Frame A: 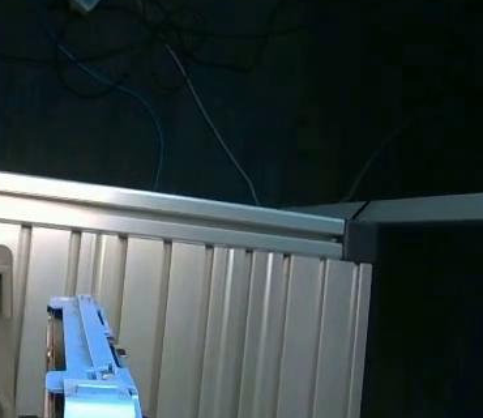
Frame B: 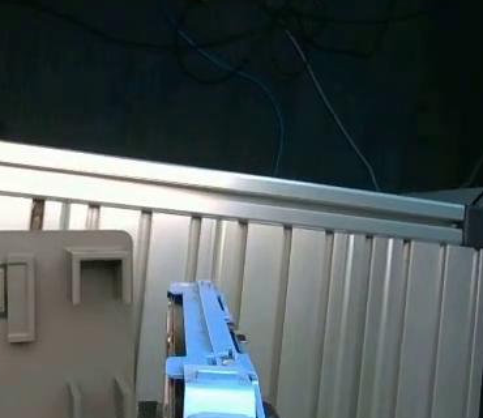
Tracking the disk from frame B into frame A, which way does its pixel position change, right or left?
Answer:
left
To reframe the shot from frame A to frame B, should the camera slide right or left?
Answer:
left
